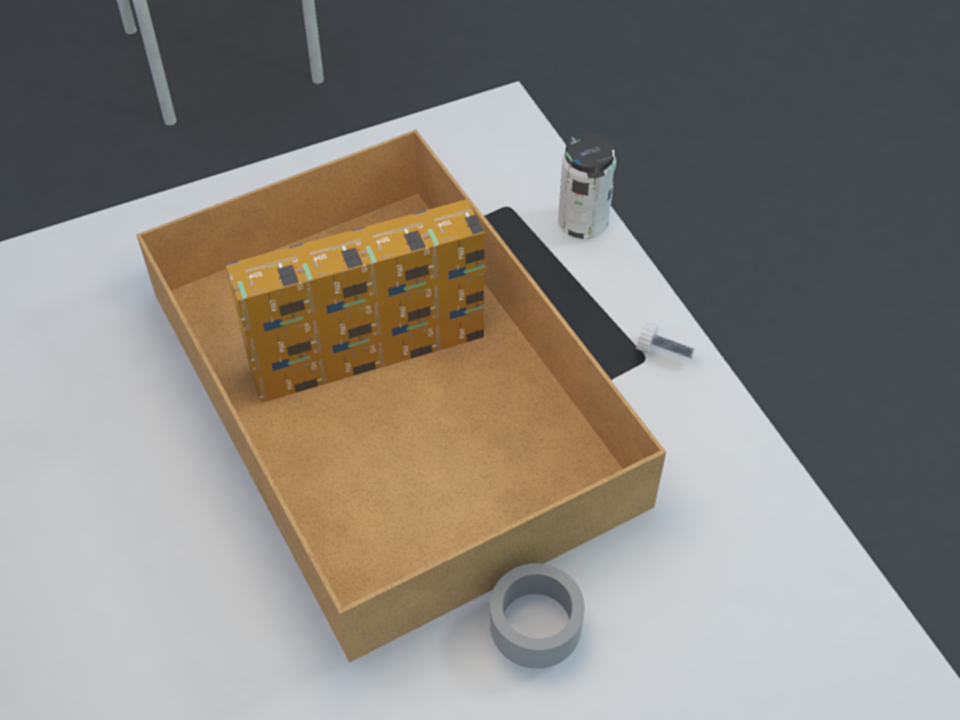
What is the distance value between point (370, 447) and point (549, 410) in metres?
0.227

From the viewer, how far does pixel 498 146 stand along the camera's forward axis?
1.859 m

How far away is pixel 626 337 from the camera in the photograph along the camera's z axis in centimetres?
164.0

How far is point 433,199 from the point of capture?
174.4cm

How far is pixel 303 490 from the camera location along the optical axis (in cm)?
149.4

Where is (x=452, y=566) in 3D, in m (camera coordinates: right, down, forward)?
(-0.029, 0.218, 1.323)

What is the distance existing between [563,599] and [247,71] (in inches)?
84.34

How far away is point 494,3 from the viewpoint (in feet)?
10.936

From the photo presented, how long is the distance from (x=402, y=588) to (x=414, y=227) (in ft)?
1.420

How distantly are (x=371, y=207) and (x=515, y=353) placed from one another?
322 mm

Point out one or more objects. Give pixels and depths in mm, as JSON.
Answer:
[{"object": "box", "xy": [360, 299], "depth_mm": 1488}]

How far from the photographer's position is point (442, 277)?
4.960 feet

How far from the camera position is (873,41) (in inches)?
127.59

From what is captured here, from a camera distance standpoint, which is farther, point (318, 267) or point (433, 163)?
point (433, 163)

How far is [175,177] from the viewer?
2933 mm

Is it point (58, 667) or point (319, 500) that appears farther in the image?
point (319, 500)

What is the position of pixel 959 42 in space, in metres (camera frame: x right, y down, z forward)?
(1.239, -0.820, 3.239)
